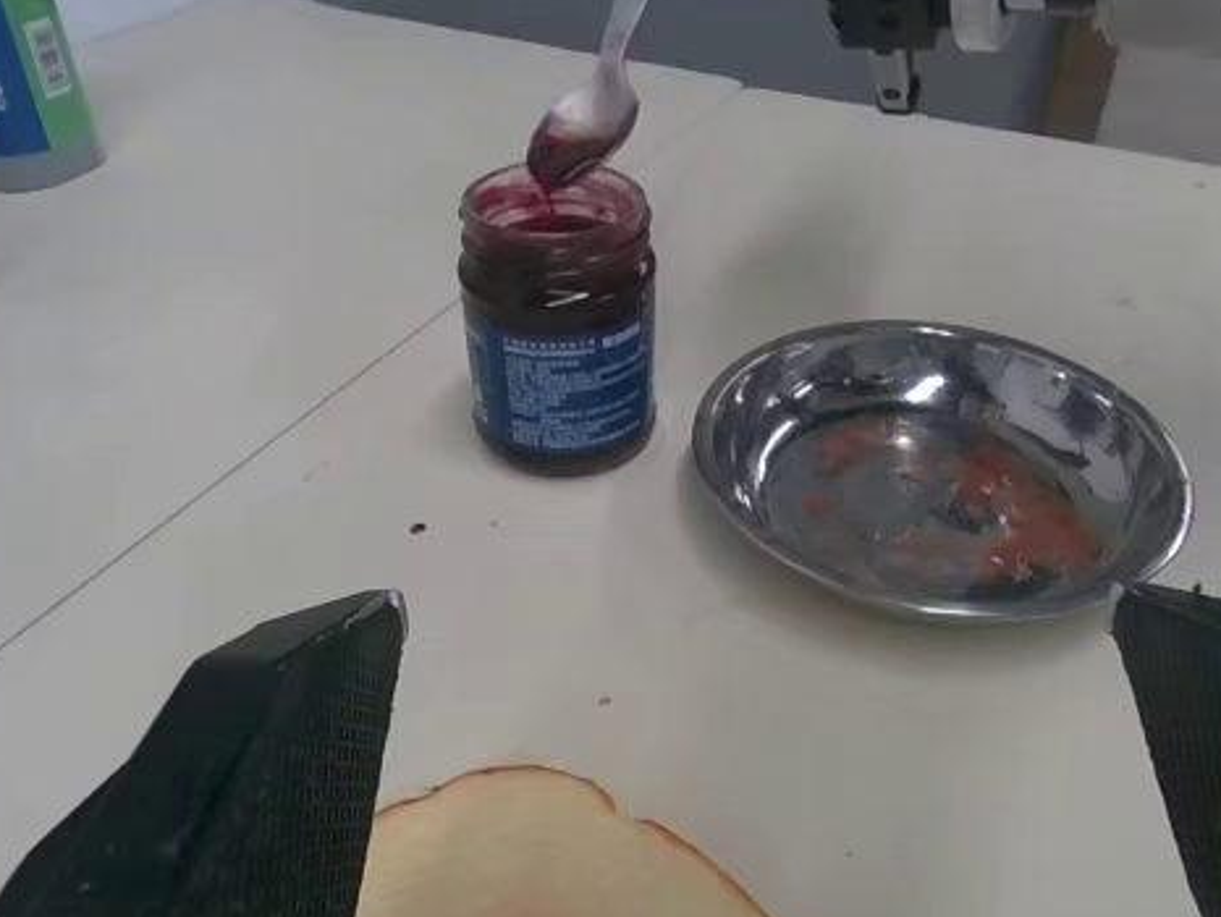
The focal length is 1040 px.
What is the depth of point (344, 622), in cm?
8.7
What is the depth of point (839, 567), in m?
0.29
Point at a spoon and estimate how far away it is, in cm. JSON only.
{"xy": [585, 129], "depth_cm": 28.1}
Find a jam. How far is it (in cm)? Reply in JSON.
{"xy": [556, 260], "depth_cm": 27.3}
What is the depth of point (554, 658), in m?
0.26
